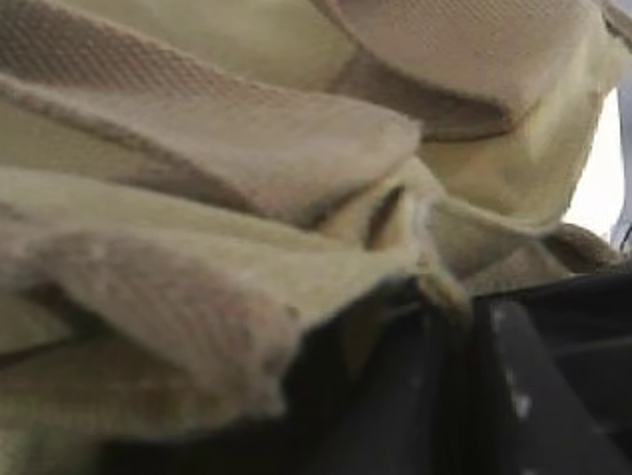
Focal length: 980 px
the spot at (x=425, y=472) camera range (cm)	8.7
farther item, the spot at (x=421, y=336) vs the spot at (x=601, y=474)	spot at (x=421, y=336)
distant one of the spot at (x=357, y=420), the spot at (x=405, y=302)	spot at (x=405, y=302)
measured depth of the spot at (x=479, y=354) (cm)	10.4
the spot at (x=585, y=436) camera distance (cm)	8.8
measured distance the spot at (x=405, y=302) to the spot at (x=425, y=472) (cm)	2.9
